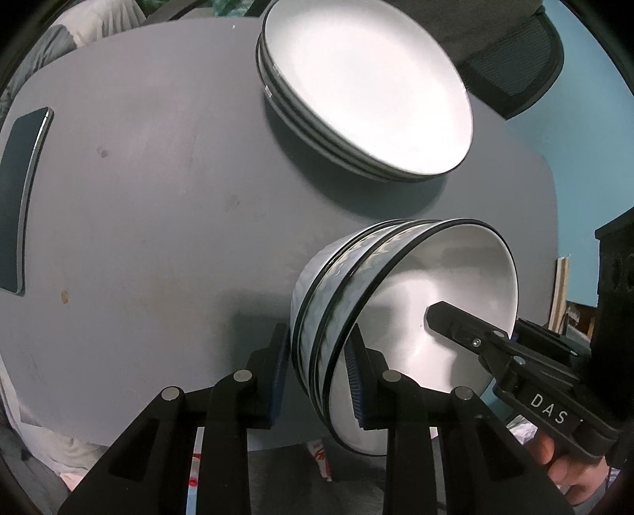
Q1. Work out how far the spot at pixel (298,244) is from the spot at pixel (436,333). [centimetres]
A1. approx. 12 cm

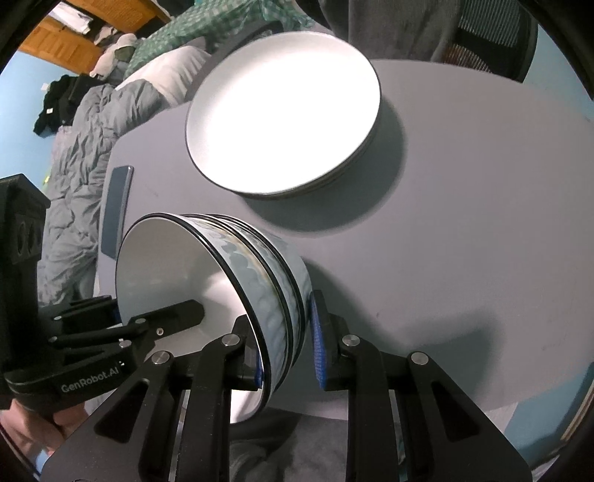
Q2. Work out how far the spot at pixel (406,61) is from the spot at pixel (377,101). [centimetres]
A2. approx. 10 cm

